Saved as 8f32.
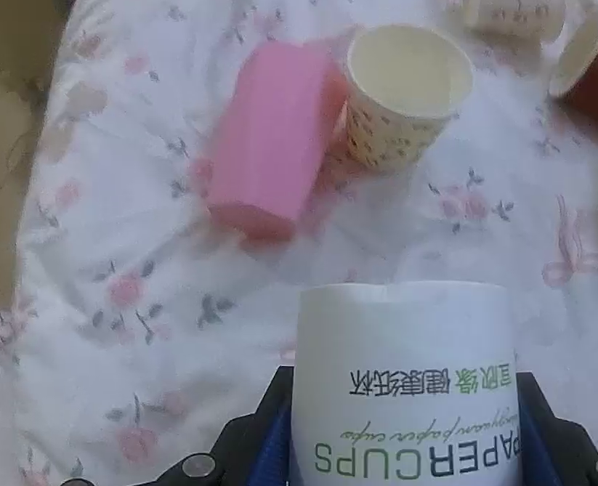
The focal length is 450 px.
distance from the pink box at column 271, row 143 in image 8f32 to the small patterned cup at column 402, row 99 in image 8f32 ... 69 millimetres.
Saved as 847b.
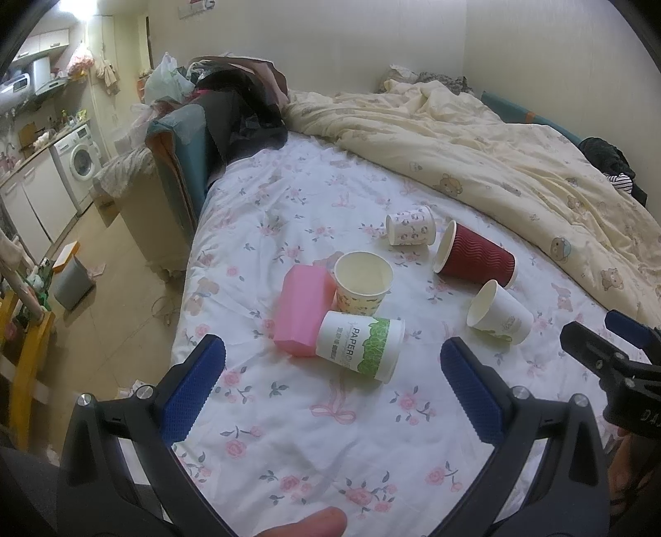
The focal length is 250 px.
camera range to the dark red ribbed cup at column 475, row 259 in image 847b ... 329 millimetres.
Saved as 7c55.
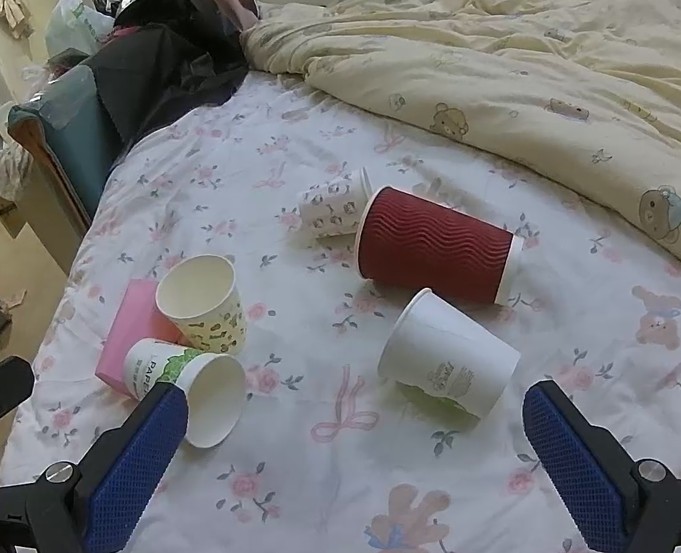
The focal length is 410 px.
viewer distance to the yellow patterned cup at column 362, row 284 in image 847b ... 280 millimetres.
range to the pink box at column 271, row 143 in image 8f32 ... 219 millimetres.
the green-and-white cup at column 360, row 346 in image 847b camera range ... 234 millimetres.
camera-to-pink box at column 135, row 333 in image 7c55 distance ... 315 millimetres.
